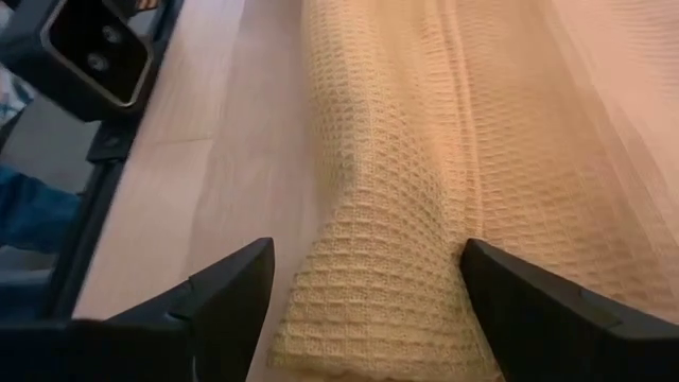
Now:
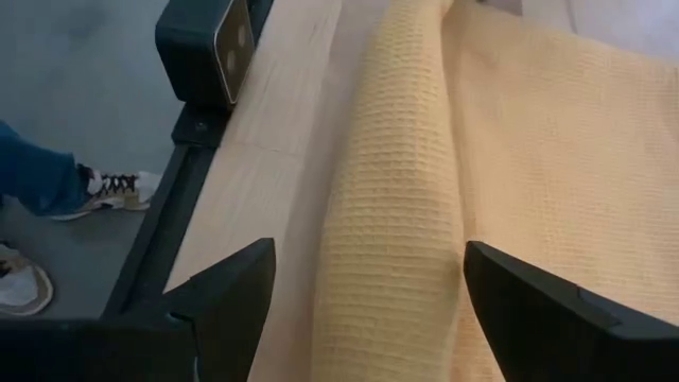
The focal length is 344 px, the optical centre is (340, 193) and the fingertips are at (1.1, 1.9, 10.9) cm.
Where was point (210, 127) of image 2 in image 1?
[122, 139]
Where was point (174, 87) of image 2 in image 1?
[68, 109]
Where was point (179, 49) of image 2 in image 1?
[28, 61]
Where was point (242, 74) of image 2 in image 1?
[135, 72]
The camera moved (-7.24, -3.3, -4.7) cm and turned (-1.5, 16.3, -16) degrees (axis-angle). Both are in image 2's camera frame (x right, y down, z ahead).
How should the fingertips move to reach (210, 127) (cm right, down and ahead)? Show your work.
Same point in image 1: (122, 139)
Lens distortion: small
Corrected for the turn = (122, 139) rotated by (1.5, -16.3, 16) degrees = (-17, 24)
Disparity in x = -17 - 210 = -227 px
Pixels from centre = -17 - 340 = -357 px
Depth = (focal length × move right - pixels from centre × move ahead) / disparity = (344 × (-7.24) - (-357) × (-4.7)) / (-227) = (-2490.56 - 1677.9) / (-227) = -4168.46 / (-227) = 18.4 cm
Right of the camera = (x - centre x) × depth / focal length = (210 - 340) × 18.4 / 344 = -7.0 cm
Down from the camera = (y - centre y) × depth / focal length = (127 - 193) × 18.4 / 344 = -3.5 cm
Offset = (right, down, depth) - fingertips = (-7.0, -3.5, 18.4) - (1.1, 1.9, 10.9) = (-8.1, -5.4, 7.5) cm
Is that point where the fingertips would close? no
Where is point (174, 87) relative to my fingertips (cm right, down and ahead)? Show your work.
Same point in image 1: (68, 109)
Lens distortion: small
Corrected for the turn = (68, 109) rotated by (1.5, -16.3, 16) degrees = (-94, -44)
Disparity in x = -94 - 174 = -268 px
Pixels from centre = -94 - 340 = -434 px
Depth = (focal length × move right - pixels from centre × move ahead) / disparity = (344 × (-7.24) - (-434) × (-4.7)) / (-268) = (-2490.56 - 2039.8) / (-268) = -4530.36 / (-268) = 16.9 cm
Right of the camera = (x - centre x) × depth / focal length = (174 - 340) × 16.9 / 344 = -8.2 cm
Down from the camera = (y - centre y) × depth / focal length = (87 - 193) × 16.9 / 344 = -5.2 cm
Offset = (right, down, depth) - fingertips = (-8.2, -5.2, 16.9) - (1.1, 1.9, 10.9) = (-9.3, -7.1, 6.0) cm
Is that point where the fingertips would close? no
